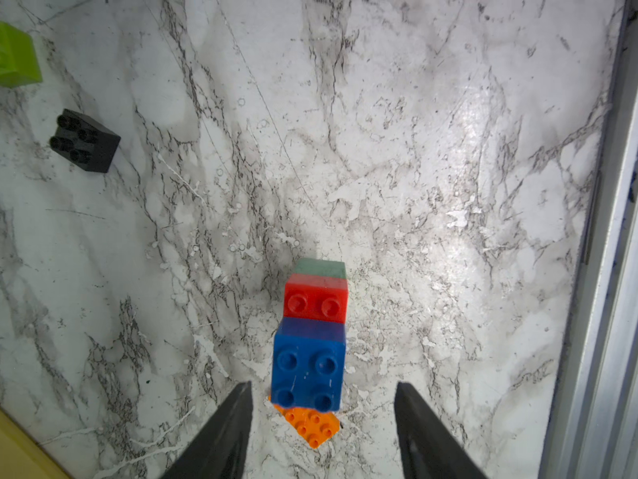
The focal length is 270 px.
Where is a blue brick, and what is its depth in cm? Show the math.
Location: (308, 345)
Opposite edges: (273, 361), (343, 368)
Span in the image = √((343 − 273)² + (368 − 361)²) = 70 px
True span ≈ 3.1 cm
Depth = focal length × true span / span in the image = 270 × 3.1 / 70 = 12.0 cm
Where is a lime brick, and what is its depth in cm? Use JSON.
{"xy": [3, 55], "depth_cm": 18.4}
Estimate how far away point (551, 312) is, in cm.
22.3
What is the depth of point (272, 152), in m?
0.206
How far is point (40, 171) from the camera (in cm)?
21.2
